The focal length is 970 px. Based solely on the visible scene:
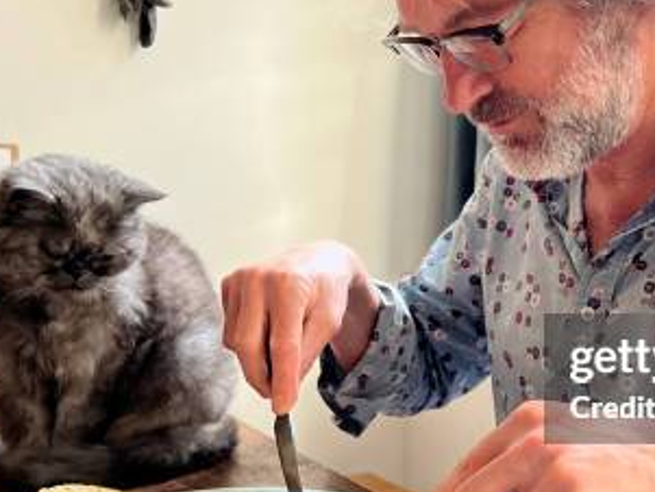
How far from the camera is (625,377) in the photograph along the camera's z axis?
911mm

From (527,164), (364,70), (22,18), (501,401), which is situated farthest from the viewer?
(364,70)

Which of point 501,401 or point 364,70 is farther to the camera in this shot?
point 364,70

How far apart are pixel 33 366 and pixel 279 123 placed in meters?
1.45

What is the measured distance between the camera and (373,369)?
1123 mm

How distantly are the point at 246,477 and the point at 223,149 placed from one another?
1.45 m

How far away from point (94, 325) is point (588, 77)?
0.59m

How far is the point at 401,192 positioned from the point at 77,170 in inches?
57.7

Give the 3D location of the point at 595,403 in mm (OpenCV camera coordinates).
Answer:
(253, 149, 901)

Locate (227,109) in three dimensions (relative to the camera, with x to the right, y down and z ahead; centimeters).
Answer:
(-24, -33, 239)

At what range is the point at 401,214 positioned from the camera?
261 cm

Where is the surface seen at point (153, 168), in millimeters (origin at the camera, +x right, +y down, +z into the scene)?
(-402, -181, 2312)

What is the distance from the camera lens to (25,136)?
2162 millimetres

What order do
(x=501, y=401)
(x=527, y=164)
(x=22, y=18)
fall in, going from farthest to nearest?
(x=22, y=18)
(x=501, y=401)
(x=527, y=164)

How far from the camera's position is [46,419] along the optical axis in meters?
1.09

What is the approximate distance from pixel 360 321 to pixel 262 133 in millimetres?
1389

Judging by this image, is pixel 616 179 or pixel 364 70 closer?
pixel 616 179

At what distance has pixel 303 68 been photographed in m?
2.48

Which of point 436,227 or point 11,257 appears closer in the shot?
point 11,257

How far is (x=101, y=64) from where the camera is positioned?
87.9 inches

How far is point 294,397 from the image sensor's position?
2.87 feet

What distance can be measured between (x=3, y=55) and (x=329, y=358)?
1.32 m

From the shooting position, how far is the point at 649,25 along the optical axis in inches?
35.9
